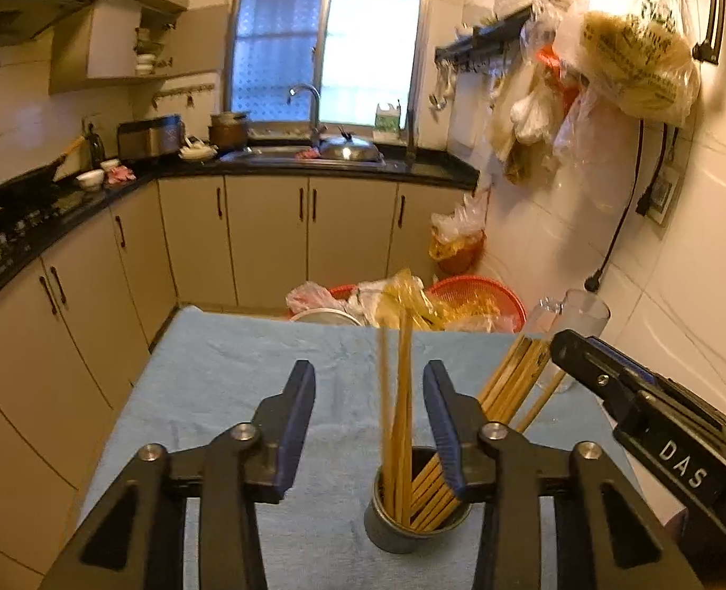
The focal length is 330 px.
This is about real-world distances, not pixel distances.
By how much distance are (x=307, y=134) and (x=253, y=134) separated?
32.9cm

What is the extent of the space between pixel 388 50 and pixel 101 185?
5.385 ft

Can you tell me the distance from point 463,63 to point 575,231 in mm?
1127

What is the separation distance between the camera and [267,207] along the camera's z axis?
1309 millimetres

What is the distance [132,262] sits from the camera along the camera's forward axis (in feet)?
3.601

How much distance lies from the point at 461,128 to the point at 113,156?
191.8 centimetres

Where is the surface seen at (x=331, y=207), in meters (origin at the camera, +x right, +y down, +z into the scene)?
(-0.134, -0.365, 1.323)

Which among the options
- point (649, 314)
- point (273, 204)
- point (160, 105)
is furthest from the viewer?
point (160, 105)

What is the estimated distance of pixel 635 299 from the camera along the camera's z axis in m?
0.461

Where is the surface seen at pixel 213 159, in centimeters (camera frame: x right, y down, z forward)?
(-69.9, -62.3, 130.2)

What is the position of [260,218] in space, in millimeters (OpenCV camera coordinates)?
(-447, -329, 1338)

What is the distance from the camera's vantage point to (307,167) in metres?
1.230

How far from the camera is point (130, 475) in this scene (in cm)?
5.8

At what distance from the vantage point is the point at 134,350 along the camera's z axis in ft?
3.754

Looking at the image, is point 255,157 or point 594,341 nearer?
point 594,341

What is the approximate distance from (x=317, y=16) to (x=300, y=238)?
1.356 metres

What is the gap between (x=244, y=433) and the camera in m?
0.078

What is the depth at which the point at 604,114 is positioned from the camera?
417 mm

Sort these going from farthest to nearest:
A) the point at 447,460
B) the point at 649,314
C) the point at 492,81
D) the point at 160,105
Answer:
the point at 160,105, the point at 492,81, the point at 649,314, the point at 447,460

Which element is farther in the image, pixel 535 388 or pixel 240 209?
pixel 240 209

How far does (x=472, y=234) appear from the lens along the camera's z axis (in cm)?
114.7

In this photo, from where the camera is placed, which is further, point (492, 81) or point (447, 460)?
point (492, 81)

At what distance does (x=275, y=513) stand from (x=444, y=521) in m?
0.168
